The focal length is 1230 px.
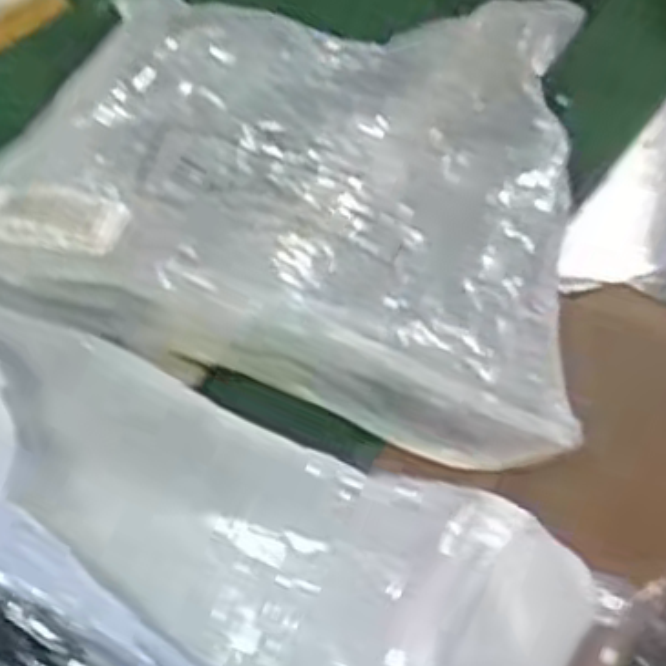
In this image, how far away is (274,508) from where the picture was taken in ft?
1.381

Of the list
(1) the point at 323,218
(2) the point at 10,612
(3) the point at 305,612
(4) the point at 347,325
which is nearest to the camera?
(2) the point at 10,612

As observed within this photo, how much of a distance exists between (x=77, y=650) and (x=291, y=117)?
1.186 feet

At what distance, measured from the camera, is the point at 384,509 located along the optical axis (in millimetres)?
416

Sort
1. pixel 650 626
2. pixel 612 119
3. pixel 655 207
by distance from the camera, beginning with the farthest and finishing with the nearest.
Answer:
pixel 612 119
pixel 655 207
pixel 650 626

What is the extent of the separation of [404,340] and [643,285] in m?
0.205

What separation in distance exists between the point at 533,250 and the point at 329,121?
13.0 cm

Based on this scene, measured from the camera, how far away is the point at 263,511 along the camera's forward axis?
1.379 feet

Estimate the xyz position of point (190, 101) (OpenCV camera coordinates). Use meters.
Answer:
(-0.068, -0.109, 0.603)

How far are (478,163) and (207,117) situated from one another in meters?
0.140

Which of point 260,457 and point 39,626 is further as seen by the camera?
point 260,457

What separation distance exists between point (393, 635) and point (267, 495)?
6.8cm

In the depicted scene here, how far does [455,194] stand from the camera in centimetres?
61.0

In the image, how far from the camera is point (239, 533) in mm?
416

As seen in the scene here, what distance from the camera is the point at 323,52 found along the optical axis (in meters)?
0.736

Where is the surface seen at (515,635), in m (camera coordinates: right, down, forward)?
(0.059, 0.098, 0.389)

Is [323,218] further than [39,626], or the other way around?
[323,218]

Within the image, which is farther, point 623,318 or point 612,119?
point 612,119

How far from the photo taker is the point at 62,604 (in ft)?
1.073

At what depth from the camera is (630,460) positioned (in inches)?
24.79

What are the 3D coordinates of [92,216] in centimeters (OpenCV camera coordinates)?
(-9.9, -4.7, 51.2)

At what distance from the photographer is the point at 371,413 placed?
1.733 feet

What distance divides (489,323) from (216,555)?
0.174 meters
